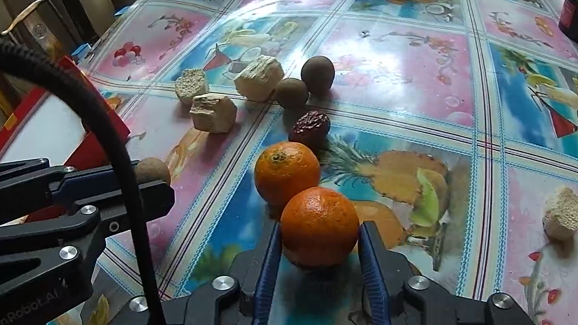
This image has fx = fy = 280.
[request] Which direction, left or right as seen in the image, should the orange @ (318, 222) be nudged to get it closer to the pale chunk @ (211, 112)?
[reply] left
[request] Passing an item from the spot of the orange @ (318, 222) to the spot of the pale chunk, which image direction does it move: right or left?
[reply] left
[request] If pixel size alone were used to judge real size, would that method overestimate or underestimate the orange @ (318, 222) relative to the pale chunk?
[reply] overestimate
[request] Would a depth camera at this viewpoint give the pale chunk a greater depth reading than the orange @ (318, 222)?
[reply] yes
